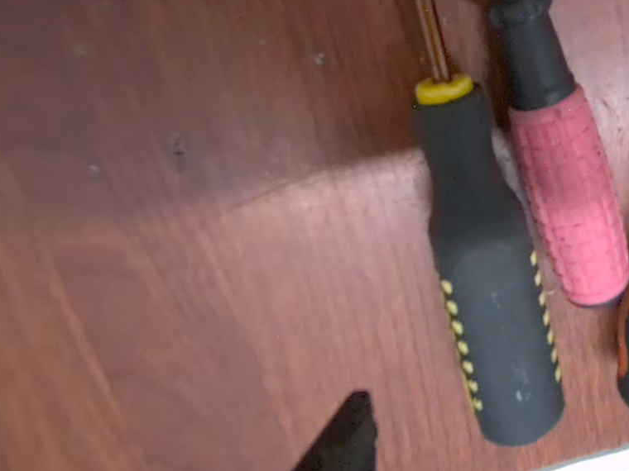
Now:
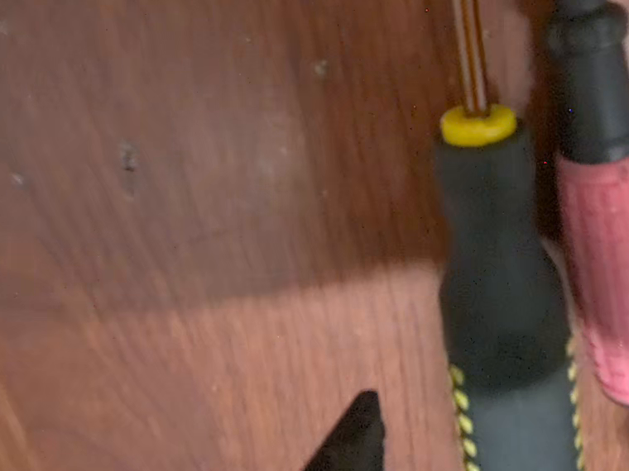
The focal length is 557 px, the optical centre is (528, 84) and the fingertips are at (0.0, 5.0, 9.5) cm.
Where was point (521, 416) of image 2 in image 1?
[500, 315]
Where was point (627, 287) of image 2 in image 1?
[572, 205]
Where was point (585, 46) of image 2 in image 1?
[517, 19]
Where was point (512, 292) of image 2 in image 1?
[483, 217]
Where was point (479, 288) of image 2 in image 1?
[457, 215]
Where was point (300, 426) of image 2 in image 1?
[328, 361]
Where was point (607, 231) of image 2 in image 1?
[551, 161]
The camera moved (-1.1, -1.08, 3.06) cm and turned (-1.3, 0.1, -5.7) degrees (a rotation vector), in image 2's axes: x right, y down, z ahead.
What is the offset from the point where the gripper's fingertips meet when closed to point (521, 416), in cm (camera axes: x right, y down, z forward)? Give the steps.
In image 1: (500, 315)
Lens distortion: small
With the camera's turn undone = (500, 315) rotated by (1.3, -0.1, 5.7) degrees = (477, 296)
Parallax in y = 296 - 416 = -120 px
Pixels from centre = 296 - 84 = 212 px
Depth = (focal length × move down - pixels from centre × move ahead) / parallax = (557 × (-1.08) - 212 × 3.06) / (-120) = (-601.56 - 648.72) / (-120) = -1250.28 / (-120) = 10.4 cm
Right of the camera ≈ -0.1 cm
Down from the camera ≈ 5.8 cm
From the fingertips = (right, down, depth) - fingertips = (-0.1, 5.8, 10.4) - (0.0, 5.0, 9.5) = (-0.1, 0.8, 0.9) cm
Between the fingers? maybe
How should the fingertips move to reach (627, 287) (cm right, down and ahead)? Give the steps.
In image 1: (572, 205)
Lens distortion: small
With the camera's turn undone = (572, 205) rotated by (1.3, -0.1, 5.7) degrees = (559, 196)
Parallax in y = 196 - 287 = -91 px
Pixels from centre = 196 - 84 = 112 px
Depth = (focal length × move down - pixels from centre × move ahead) / parallax = (557 × (-1.08) - 112 × 3.06) / (-91) = (-601.56 - 342.72) / (-91) = -944.28 / (-91) = 10.4 cm
Right of the camera ≈ 1.9 cm
Down from the camera ≈ 3.6 cm
From the fingertips = (right, down, depth) - fingertips = (1.9, 3.6, 10.4) - (0.0, 5.0, 9.5) = (1.9, -1.4, 0.9) cm
Between the fingers? maybe
